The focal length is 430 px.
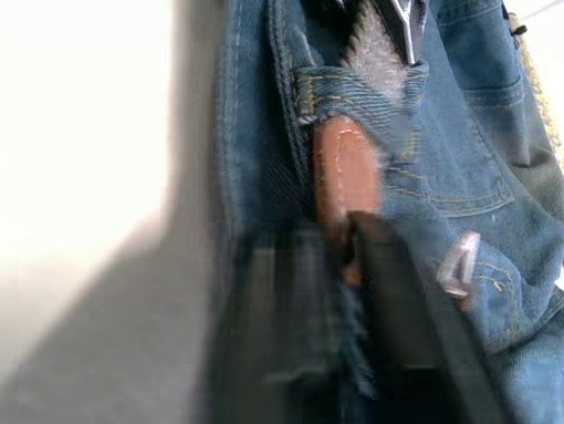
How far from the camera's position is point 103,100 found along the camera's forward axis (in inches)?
3.49

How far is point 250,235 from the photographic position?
0.306 ft

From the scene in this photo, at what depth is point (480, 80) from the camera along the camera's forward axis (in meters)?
0.29

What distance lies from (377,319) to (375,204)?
41 mm

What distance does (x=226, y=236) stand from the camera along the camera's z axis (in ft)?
0.31

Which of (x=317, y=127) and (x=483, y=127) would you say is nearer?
(x=317, y=127)

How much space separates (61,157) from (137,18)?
41 mm

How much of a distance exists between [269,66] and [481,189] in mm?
178

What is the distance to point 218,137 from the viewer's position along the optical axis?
9.7 cm

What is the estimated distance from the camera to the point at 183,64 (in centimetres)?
10.3

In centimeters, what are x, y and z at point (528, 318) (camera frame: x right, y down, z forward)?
(12.0, 5.2, 20.7)

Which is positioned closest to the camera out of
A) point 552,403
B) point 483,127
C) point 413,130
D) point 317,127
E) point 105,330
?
point 105,330

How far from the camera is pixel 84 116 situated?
8.5 centimetres

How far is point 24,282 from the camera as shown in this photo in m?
0.07

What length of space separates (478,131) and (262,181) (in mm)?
221

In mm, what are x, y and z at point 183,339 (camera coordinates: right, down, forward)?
(-19, 24, 84)

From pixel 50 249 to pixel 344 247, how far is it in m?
0.05

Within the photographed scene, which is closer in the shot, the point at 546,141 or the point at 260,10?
the point at 260,10

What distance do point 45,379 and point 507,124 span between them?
0.31 metres

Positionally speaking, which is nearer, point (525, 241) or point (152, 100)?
point (152, 100)

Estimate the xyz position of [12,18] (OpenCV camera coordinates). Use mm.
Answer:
(-49, -36, 81)

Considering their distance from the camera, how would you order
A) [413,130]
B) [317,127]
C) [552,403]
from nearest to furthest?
[317,127]
[413,130]
[552,403]

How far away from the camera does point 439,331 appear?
62mm
